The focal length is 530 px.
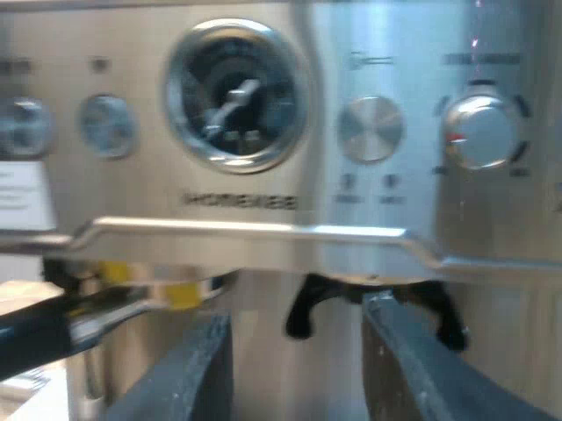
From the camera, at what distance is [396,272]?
17.5 cm

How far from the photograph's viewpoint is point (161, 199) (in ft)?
0.60

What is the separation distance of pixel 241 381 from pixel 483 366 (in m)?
0.14

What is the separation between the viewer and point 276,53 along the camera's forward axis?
0.16 meters

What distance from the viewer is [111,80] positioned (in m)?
0.17

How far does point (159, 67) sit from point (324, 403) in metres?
0.23

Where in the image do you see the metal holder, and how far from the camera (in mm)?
(105,320), 218 mm

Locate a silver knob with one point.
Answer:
(479, 131)

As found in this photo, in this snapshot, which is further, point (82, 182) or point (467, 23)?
point (82, 182)

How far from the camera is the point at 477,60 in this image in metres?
0.15

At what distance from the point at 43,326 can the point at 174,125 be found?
0.09 m

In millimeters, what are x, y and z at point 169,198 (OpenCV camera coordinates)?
(-41, -7, 184)

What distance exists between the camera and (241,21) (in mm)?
161

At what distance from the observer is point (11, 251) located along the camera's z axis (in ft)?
0.66

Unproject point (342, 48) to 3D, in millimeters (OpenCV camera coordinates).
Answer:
(16, -51, 159)

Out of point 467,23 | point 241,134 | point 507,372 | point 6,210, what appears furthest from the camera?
point 507,372

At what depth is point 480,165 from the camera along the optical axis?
0.16 m

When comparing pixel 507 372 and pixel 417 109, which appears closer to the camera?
pixel 417 109

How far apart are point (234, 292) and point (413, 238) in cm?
15.8

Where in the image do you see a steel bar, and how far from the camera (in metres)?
[263,232], 0.180 metres

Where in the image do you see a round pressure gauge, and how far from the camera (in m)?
(233,96), 0.172 m
